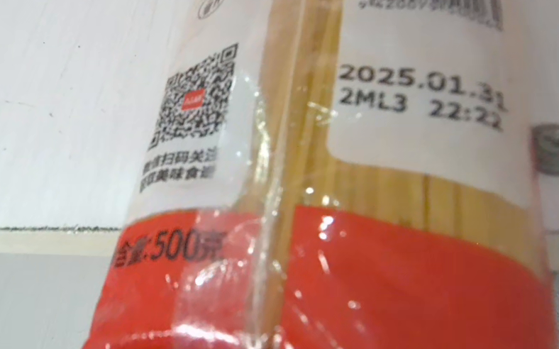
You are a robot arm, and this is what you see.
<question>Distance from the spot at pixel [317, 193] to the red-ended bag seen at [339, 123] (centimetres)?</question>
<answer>1.4 cm</answer>
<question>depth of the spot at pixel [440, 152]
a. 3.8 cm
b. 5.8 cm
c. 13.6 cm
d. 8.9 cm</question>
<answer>d. 8.9 cm</answer>
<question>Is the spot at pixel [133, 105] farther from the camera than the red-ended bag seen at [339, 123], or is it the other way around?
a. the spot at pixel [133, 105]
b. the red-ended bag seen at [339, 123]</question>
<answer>a. the spot at pixel [133, 105]</answer>
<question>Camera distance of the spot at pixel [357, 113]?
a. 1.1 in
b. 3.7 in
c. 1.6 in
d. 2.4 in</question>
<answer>b. 3.7 in</answer>
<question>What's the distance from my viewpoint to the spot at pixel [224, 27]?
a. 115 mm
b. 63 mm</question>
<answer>a. 115 mm</answer>
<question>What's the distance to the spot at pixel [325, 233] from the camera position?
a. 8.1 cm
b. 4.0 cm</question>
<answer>a. 8.1 cm</answer>
